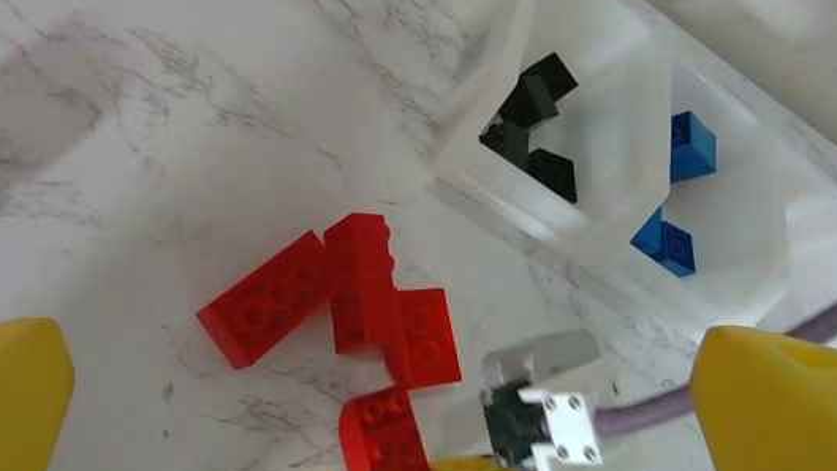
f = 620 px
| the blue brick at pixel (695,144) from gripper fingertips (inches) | 16.0 |
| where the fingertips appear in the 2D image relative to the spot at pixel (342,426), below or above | above |
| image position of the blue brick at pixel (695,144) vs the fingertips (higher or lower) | higher |
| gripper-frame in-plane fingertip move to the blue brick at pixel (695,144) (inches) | 8.6 to the right and 5.1 down |
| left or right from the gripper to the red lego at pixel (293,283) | left |
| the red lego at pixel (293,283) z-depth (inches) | 11.2 |
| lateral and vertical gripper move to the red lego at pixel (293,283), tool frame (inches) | 1.6 to the left and 4.6 down |
